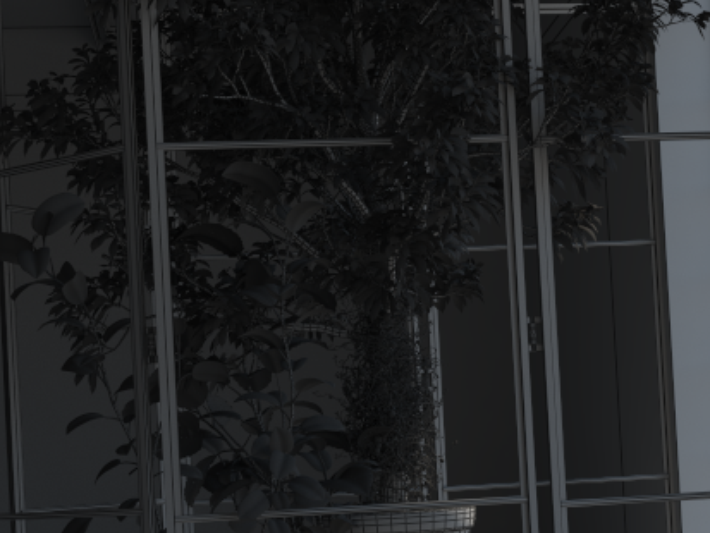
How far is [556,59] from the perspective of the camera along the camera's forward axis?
553cm

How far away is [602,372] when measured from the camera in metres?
8.39

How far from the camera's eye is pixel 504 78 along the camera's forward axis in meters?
4.79

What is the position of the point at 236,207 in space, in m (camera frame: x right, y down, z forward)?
(-0.45, -0.22, 5.88)

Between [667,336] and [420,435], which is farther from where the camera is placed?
[667,336]

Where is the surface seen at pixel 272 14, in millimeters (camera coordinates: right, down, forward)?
(-257, -789, 4947)

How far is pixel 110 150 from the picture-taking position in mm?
4719

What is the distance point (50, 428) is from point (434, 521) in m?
5.50

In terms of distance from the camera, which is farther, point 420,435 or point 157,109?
point 420,435

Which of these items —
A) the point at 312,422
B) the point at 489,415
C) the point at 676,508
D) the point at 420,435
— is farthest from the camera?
the point at 489,415

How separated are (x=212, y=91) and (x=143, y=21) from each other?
0.94 ft

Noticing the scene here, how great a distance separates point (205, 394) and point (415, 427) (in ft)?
2.53

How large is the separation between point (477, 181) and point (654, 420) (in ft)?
10.2

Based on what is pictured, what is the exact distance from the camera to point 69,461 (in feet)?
33.6

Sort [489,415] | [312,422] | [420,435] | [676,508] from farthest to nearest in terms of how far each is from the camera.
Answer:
[489,415] > [676,508] > [420,435] > [312,422]

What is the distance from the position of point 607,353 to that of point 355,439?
10.1 ft

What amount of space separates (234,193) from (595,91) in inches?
54.0

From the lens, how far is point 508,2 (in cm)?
481

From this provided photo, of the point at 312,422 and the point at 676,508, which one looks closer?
the point at 312,422

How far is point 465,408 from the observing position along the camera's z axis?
1054 cm

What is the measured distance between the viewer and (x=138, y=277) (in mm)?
4615

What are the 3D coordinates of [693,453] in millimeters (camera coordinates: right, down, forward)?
(1594, 874, 7063)

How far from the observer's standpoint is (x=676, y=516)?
279 inches
